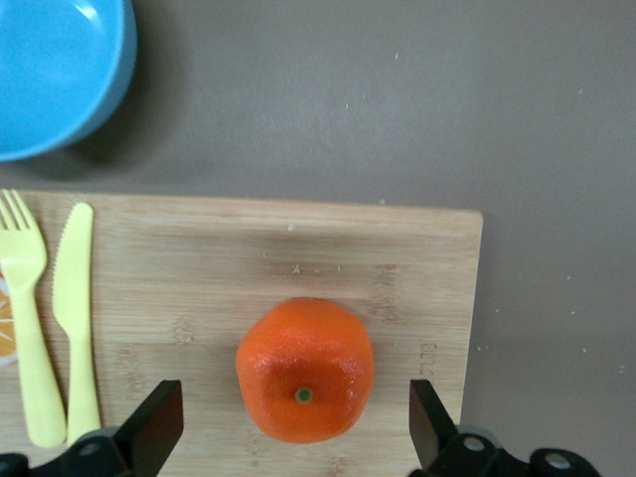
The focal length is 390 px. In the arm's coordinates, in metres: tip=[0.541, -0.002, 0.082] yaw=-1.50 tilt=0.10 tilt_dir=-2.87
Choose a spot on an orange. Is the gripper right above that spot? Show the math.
Orange: pixel (305, 355)
Spot straight below the gripper: (298, 366)
Offset right in the image ≈ 0.003 m
Offset up in the image ≈ 0.005 m
Image right, in the arm's axes = (cos(yaw), sin(yaw)) = (cos(-1.50), sin(-1.50)) = (0.071, -0.997)
Image up, in the arm's axes = (-sin(yaw), cos(yaw)) = (0.997, 0.071)
Move = offset right × image right + offset up × image up = 0.003 × (0.071, -0.997) + 0.005 × (0.997, 0.071) = (0.005, -0.003) m
New position = tip + move = (0.541, -0.002) + (0.005, -0.003) = (0.546, -0.005) m
Length of the move = √(0.005² + (-0.003)²) = 0.006 m
Lined up (within 0.02 m)? 0.006 < 0.02, so yes
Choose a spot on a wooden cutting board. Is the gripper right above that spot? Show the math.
Wooden cutting board: pixel (191, 268)
Spot straight below the gripper: (298, 366)
Offset right in the image ≈ -0.065 m
Offset up in the image ≈ 0.036 m
Image right, in the arm's axes = (cos(yaw), sin(yaw)) = (cos(-1.50), sin(-1.50)) = (0.071, -0.997)
Image up, in the arm's axes = (-sin(yaw), cos(yaw)) = (0.997, 0.071)
Move = offset right × image right + offset up × image up = -0.065 × (0.071, -0.997) + 0.036 × (0.997, 0.071) = (0.031, 0.067) m
New position = tip + move = (0.541, -0.002) + (0.031, 0.067) = (0.572, 0.065) m
Length of the move = √(0.031² + 0.067²) = 0.074 m
Lined up (within 0.02 m)? 0.074 ≥ 0.02, so no
